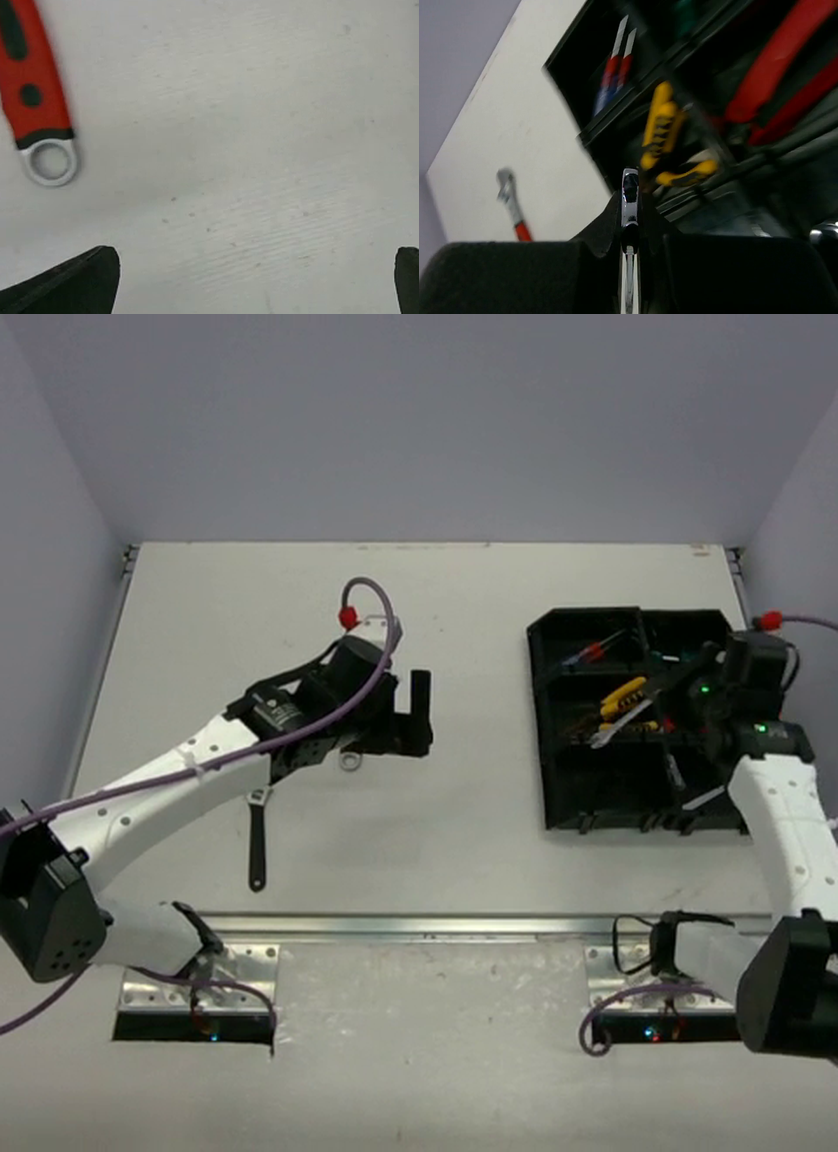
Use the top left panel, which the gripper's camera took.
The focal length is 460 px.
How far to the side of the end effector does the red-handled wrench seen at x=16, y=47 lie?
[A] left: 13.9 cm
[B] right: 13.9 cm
[A] left: 13.9 cm
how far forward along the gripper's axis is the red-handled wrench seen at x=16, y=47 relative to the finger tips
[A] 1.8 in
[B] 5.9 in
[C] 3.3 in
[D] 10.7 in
[B] 5.9 in
